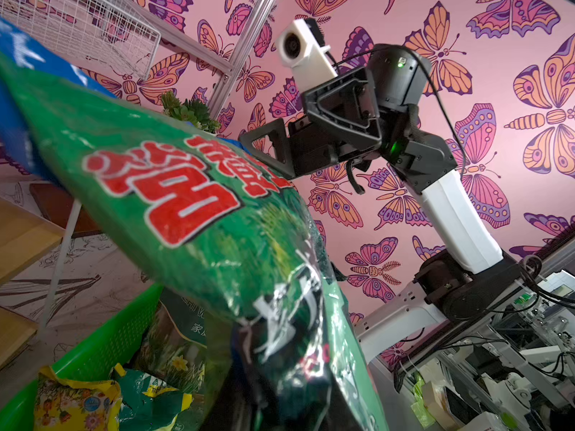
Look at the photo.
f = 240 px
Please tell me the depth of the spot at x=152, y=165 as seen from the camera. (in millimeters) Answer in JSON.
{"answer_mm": 76}
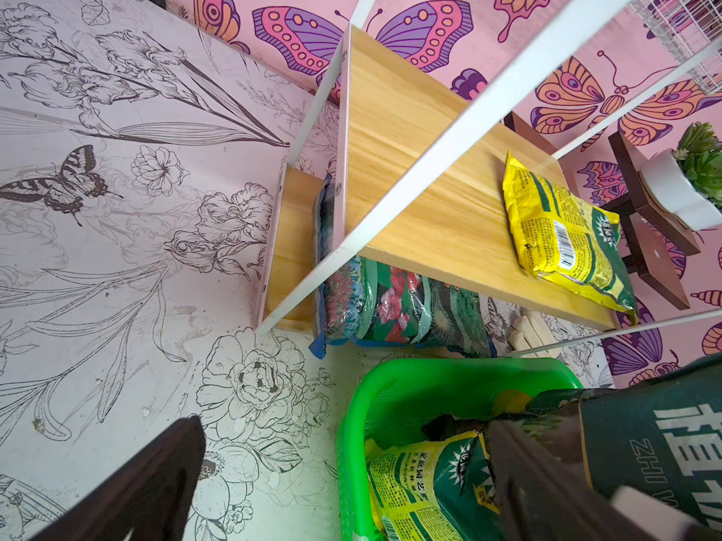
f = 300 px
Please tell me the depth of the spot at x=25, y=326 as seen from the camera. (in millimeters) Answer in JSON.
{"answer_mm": 230}
